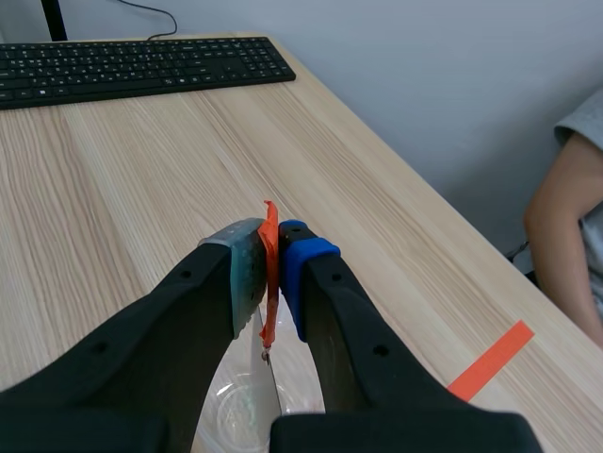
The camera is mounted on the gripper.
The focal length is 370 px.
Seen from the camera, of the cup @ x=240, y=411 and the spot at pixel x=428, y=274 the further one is the spot at pixel x=428, y=274.
